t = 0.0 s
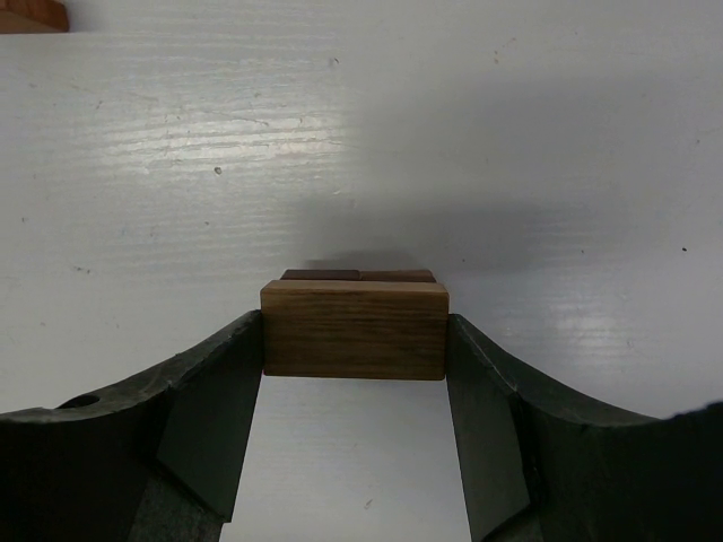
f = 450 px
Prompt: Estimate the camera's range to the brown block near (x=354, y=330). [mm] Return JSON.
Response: {"result_mm": 140}

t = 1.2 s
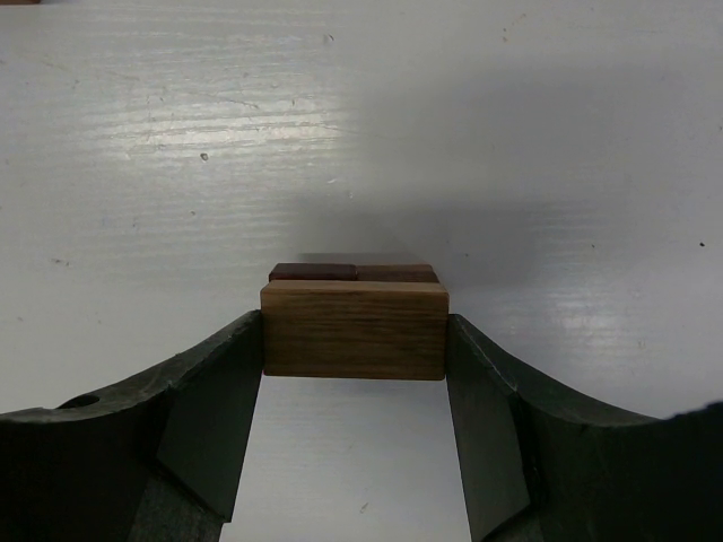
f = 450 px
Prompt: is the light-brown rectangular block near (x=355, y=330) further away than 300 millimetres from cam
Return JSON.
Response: {"result": false}

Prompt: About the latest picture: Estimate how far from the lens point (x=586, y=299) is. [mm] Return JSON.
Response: {"result_mm": 187}

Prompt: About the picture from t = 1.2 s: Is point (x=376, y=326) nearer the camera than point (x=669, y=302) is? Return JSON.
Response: {"result": true}

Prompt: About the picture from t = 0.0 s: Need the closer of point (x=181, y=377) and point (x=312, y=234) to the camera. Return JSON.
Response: {"result": "point (x=181, y=377)"}

